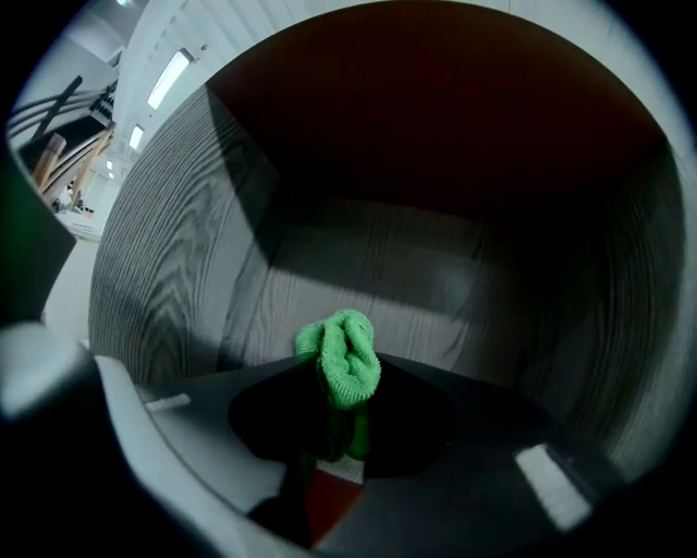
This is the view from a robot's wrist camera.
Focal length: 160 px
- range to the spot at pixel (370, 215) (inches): 5.6
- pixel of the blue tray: Not visible.
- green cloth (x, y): (346, 366)
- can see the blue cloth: NO.
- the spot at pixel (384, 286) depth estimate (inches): 5.0
